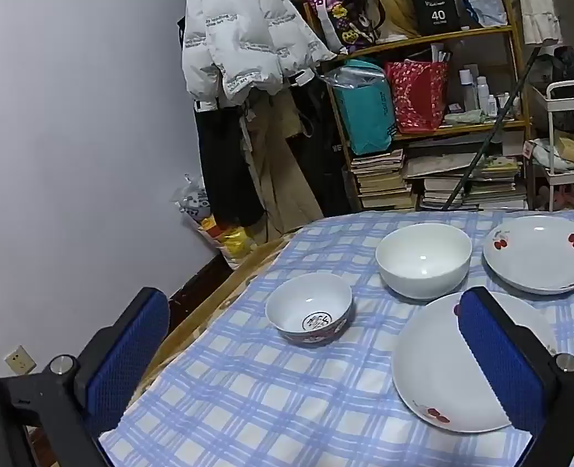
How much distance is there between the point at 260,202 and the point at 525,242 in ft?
3.178

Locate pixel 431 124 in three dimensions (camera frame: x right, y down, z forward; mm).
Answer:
(489, -362, 1048)

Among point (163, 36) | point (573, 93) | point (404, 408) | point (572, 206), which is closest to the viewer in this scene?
point (404, 408)

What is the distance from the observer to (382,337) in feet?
1.333

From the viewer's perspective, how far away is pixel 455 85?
1.072m

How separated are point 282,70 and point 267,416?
931mm

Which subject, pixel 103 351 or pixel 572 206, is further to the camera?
pixel 572 206

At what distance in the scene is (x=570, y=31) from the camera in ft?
2.535

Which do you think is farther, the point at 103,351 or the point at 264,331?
the point at 264,331

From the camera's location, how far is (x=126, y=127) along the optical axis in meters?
1.127

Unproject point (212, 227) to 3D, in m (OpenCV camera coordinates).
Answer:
(-0.281, -0.018, 1.276)

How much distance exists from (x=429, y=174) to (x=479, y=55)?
524 mm

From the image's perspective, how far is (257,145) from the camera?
118.8 cm

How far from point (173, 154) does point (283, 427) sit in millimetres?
1178

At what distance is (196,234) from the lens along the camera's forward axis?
140.4cm

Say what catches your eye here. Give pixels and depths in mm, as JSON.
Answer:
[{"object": "hanging white coat", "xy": [235, 13], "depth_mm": 817}, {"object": "small red-sided bowl", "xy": [309, 317], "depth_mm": 474}]

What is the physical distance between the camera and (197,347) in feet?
1.649

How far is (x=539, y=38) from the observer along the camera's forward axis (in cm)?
66.8
